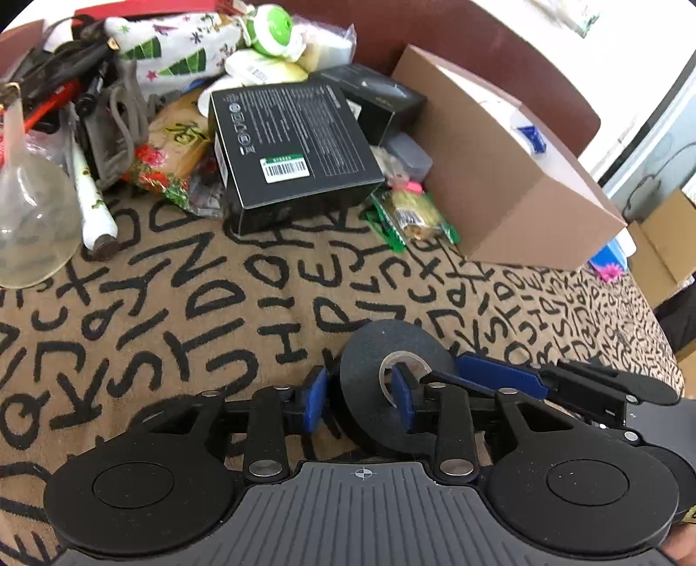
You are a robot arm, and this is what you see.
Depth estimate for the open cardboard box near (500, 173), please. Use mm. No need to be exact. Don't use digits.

Two hundred fifty-six millimetres

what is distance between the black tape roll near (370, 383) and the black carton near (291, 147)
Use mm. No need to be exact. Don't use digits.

One hundred fifty-one millimetres

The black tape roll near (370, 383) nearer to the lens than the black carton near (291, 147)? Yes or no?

Yes

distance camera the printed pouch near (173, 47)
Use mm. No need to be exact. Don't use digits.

One hundred sixty-six millimetres

